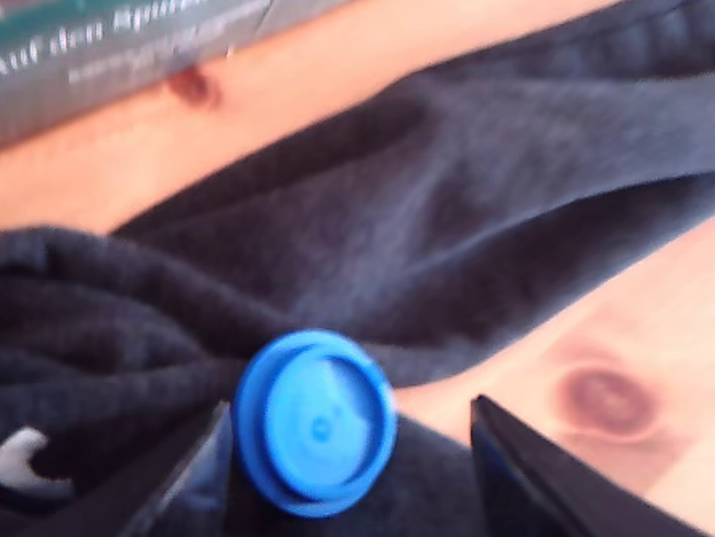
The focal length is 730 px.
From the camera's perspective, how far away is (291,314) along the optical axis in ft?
0.53

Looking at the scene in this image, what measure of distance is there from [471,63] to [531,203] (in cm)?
5.7

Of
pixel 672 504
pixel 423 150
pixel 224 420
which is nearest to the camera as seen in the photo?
pixel 224 420

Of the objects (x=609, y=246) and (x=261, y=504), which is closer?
(x=261, y=504)

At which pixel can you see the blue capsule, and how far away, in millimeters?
(317, 422), 131 millimeters

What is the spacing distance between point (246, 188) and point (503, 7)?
12.0cm

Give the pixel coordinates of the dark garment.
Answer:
(474, 208)

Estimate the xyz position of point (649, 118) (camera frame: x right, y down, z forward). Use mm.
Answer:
(76, -39, 194)

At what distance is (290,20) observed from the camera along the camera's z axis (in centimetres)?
20.4

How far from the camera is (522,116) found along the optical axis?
0.18 metres

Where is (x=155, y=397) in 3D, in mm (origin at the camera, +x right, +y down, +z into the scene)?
(-37, 23, 131)

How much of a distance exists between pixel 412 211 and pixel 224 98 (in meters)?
0.07

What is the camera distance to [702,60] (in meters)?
0.25

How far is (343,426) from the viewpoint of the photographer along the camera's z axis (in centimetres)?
13.3

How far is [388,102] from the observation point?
174 mm

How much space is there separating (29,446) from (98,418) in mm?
12

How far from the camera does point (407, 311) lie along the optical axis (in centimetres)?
18.6

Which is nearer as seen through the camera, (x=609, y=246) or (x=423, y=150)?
(x=423, y=150)

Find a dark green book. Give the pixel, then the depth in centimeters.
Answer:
(106, 47), 16.1 centimeters

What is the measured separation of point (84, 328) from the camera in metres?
0.13
